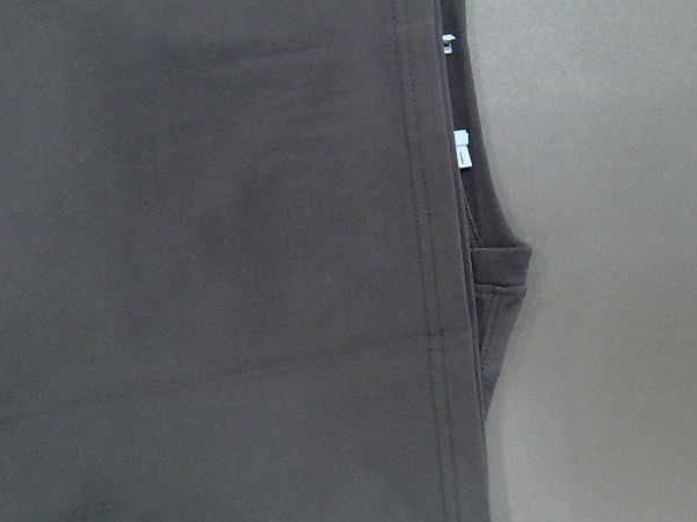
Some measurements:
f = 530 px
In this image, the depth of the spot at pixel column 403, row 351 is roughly 0.260 meters.
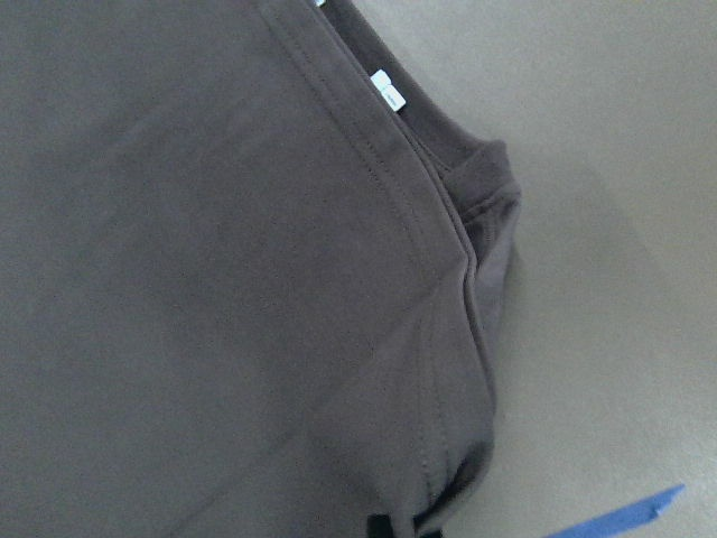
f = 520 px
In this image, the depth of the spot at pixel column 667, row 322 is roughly 0.216 meters.
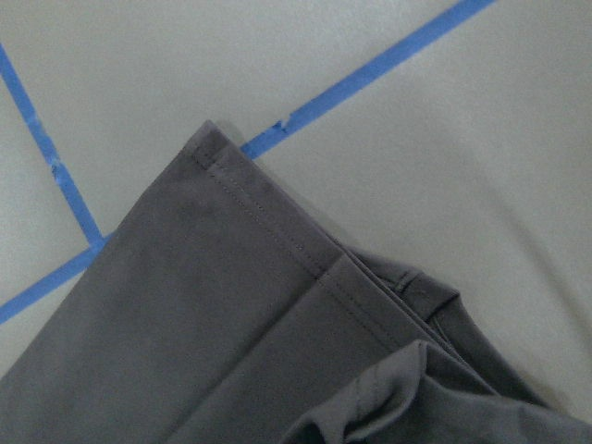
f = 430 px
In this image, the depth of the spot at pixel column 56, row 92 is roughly 0.262 meters.
